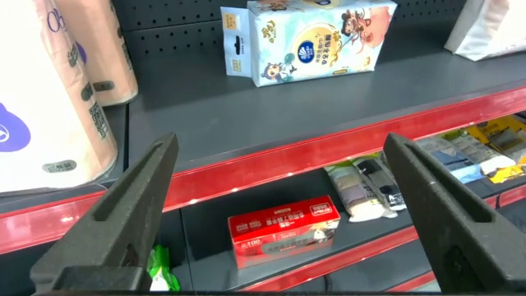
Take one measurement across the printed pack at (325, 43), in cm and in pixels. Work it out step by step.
True size ~ 24.3 cm
Opposite edges: (224, 43), (382, 43)
Size in the image = 382 - 224 = 158 px
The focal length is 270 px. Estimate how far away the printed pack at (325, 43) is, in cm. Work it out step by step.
Distance from the camera = focal length * true size / size in the image = 270 * 24.3 / 158 = 41.5 cm
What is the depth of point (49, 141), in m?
0.245
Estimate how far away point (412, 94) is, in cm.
39.7
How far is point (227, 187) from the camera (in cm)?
31.7
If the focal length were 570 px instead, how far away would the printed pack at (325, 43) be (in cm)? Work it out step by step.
Distance from the camera = focal length * true size / size in the image = 570 * 24.3 / 158 = 87.7 cm
